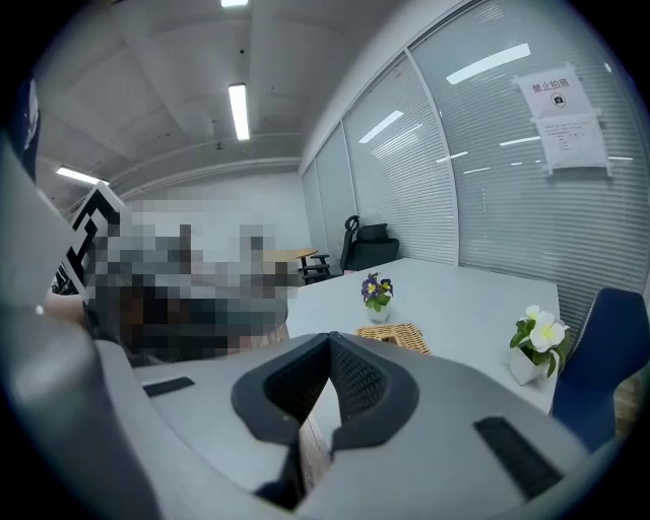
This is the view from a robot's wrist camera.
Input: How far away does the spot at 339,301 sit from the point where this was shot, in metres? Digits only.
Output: 0.65
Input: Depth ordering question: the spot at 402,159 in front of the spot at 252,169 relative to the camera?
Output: Yes.
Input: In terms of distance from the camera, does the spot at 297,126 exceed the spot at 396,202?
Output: Yes.
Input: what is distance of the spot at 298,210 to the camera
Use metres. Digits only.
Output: 3.53
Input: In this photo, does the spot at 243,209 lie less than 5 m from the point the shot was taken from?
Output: Yes.
